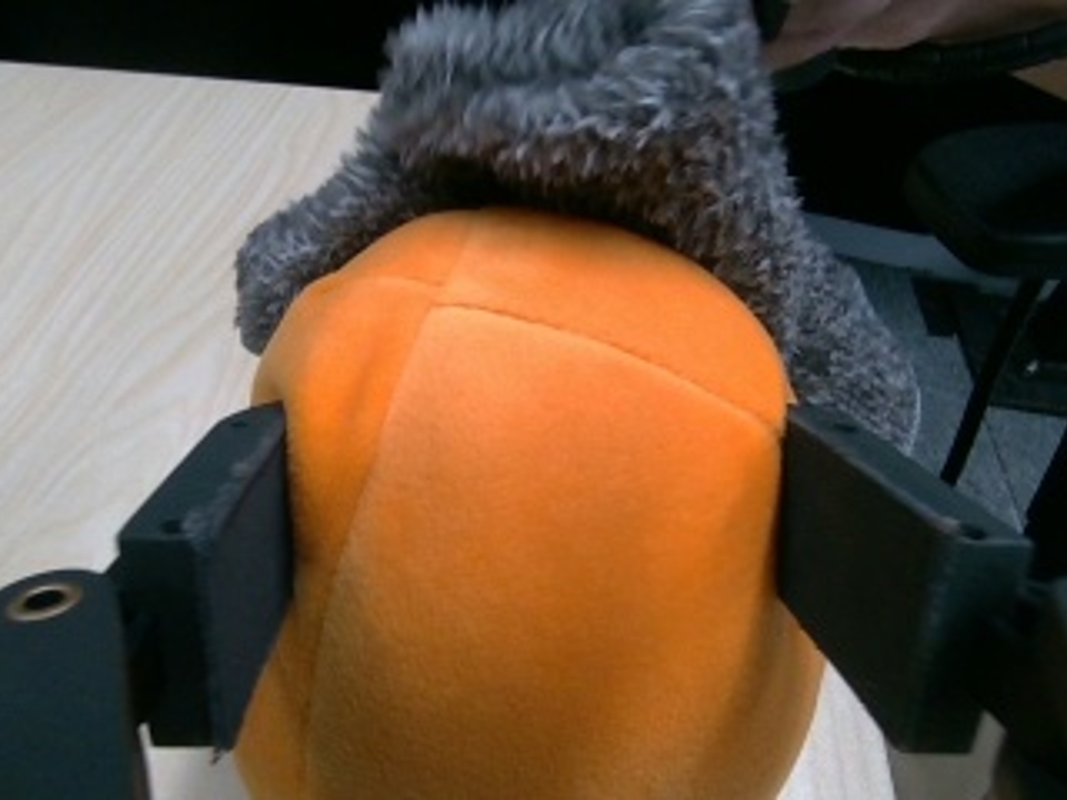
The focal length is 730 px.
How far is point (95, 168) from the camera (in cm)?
38.9
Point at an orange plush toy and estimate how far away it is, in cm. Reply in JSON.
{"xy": [568, 291], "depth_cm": 8.7}
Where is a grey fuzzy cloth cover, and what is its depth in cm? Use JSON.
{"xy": [578, 108], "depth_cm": 10.4}
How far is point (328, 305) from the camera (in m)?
0.094
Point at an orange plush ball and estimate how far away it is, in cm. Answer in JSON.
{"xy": [541, 645], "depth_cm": 8.0}
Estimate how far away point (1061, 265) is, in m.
0.267
